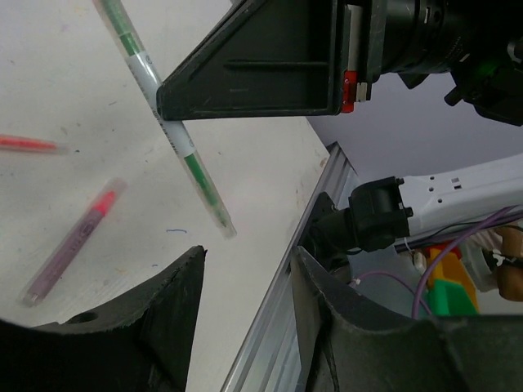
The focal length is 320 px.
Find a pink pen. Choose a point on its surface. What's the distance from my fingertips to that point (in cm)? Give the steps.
Where the fingertips would meet: pixel (249, 251), depth ≈ 14.8 cm
Pink pen: pixel (66, 252), depth ≈ 23.7 cm
Forward = object depth - fingertip depth = 23.7 - 14.8 = 8.9 cm
Right of the fingertips ≈ -14.2 cm
Down from the fingertips ≈ 1.6 cm
Total distance = sqrt(forward^2 + right^2 + down^2) = sqrt(8.9^2 + (-14.2)^2 + 1.6^2) = 16.8 cm
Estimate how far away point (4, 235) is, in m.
0.214
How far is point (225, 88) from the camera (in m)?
0.142
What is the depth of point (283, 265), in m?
0.432
